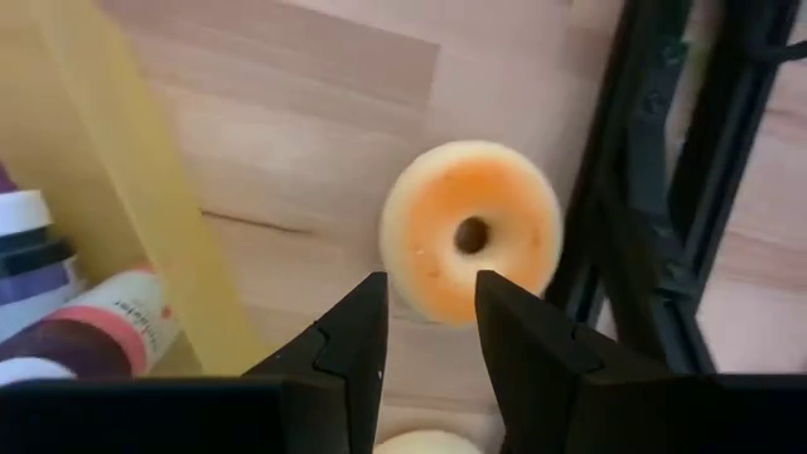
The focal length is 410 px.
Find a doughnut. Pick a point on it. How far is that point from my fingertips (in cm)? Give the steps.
Where the fingertips would meet: at (441, 295), depth ~ 10.9 cm
Doughnut: at (472, 218), depth ~ 18.8 cm
Ahead = object depth - fingertip depth = 18.8 - 10.9 = 7.9 cm
Right of the fingertips ~ 2.2 cm
Down from the fingertips ~ -2.2 cm
Total distance = sqrt(ahead**2 + right**2 + down**2) = sqrt(7.9**2 + 2.2**2 + (-2.2)**2) = 8.5 cm
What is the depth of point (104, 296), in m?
0.133
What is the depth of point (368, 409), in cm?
7.8
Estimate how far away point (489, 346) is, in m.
0.092
